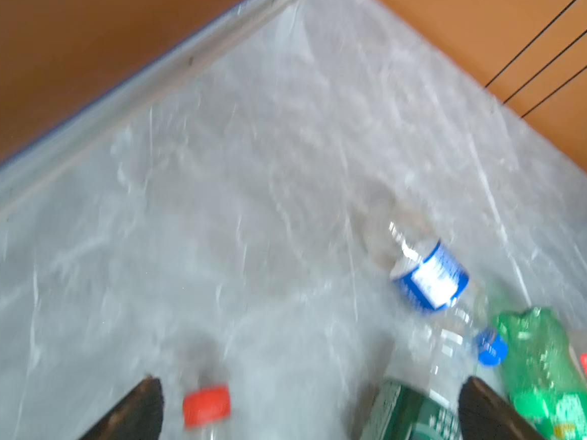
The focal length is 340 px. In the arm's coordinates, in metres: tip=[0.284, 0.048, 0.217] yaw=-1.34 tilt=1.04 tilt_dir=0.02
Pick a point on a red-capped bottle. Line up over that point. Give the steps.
Red-capped bottle: pixel (206, 408)
Where the gripper would land: (229, 413)
Error right in the image ≈ -0.014 m
Error up in the image ≈ 0.003 m
Image right, in the arm's axes = (cos(yaw), sin(yaw)) = (cos(-1.34), sin(-1.34)) = (0.229, -0.973)
Image up, in the arm's axes = (-sin(yaw), cos(yaw)) = (0.973, 0.229)
Move = error right × image right + error up × image up = -0.014 × (0.229, -0.973) + 0.003 × (0.973, 0.229) = (0.000, 0.014) m
Target = tip + move = (0.284, 0.048) + (0.000, 0.014) = (0.284, 0.062) m
Distance to move = √(0.000² + 0.014²) = 0.014 m
Lined up to begin with (within 0.02 m)? 0.014 < 0.02, so yes
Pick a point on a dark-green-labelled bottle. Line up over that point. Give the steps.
Dark-green-labelled bottle: pixel (410, 436)
Where the gripper would land: (229, 413)
Error right in the image ≈ 0.121 m
Error up in the image ≈ -0.013 m
Image right, in the arm's axes = (cos(yaw), sin(yaw)) = (cos(-1.34), sin(-1.34)) = (0.229, -0.973)
Image up, in the arm's axes = (-sin(yaw), cos(yaw)) = (0.973, 0.229)
Move = error right × image right + error up × image up = 0.121 × (0.229, -0.973) + (-0.013) × (0.973, 0.229) = (0.015, -0.121) m
Target = tip + move = (0.284, 0.048) + (0.015, -0.121) = (0.299, -0.073) m
Distance to move = √(0.015² + (-0.121)²) = 0.122 m
Lined up to begin with (within 0.02 m)? 0.122 ≥ 0.02, so no
